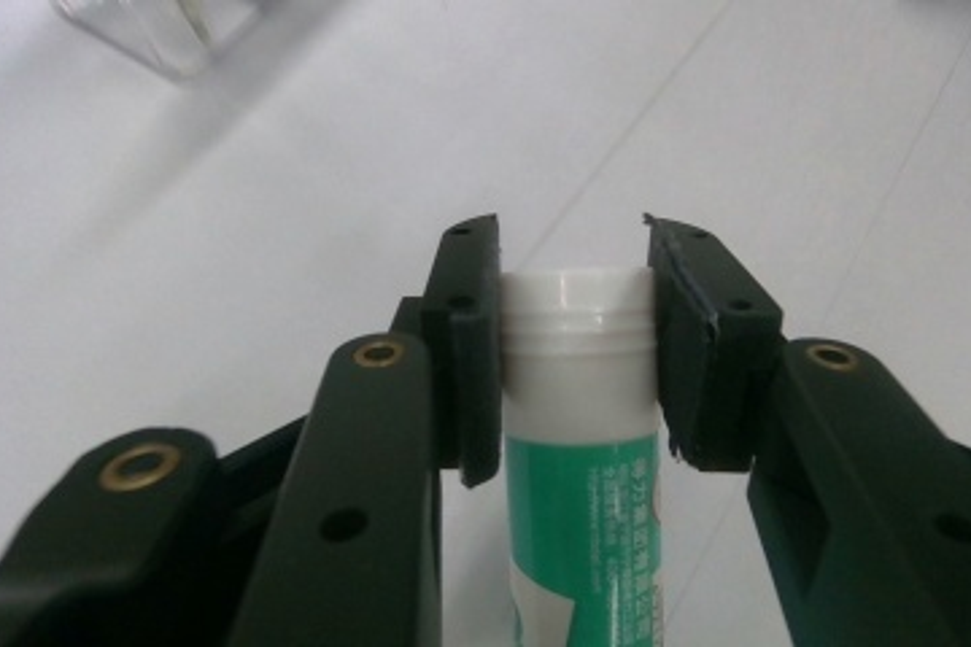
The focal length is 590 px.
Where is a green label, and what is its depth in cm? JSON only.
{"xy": [583, 489], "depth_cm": 9.9}
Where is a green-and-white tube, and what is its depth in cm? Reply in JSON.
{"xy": [578, 365], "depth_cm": 9.8}
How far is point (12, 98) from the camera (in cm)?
18.7
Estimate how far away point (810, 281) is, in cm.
20.2
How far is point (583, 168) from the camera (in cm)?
20.5
